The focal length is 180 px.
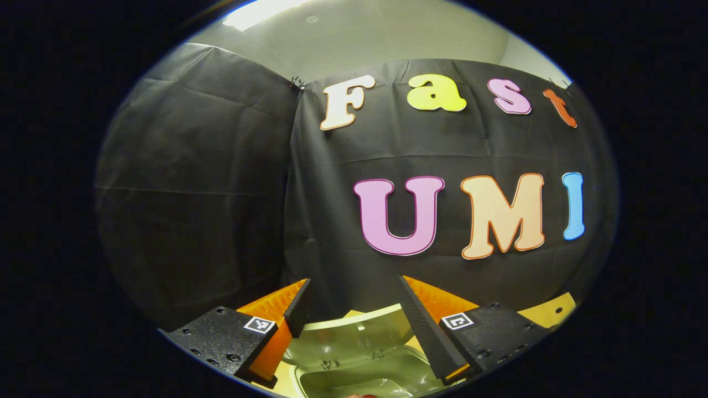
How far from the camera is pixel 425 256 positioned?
50.7 cm

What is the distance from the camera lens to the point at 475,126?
0.442 metres

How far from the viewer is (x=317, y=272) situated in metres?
0.679

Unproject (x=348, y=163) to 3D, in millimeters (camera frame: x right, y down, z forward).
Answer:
(-19, -151, 620)

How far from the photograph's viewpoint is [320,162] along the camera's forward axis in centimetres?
66.9

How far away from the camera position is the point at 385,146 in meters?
0.567

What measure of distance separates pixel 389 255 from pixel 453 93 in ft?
2.398

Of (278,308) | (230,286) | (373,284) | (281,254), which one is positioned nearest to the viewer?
(278,308)

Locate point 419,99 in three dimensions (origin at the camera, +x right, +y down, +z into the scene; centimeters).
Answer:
(24.9, -43.6, 52.7)

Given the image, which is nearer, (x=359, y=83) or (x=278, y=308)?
(x=278, y=308)

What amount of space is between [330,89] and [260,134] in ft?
1.419

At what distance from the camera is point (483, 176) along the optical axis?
0.431 m

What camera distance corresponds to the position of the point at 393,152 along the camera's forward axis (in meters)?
0.555

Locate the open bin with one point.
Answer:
(359, 375)

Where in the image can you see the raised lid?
[354,336]

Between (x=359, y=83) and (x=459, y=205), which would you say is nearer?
(x=459, y=205)

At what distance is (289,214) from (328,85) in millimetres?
746

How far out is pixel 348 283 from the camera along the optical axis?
2.050ft

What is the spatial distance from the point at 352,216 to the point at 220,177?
0.470m
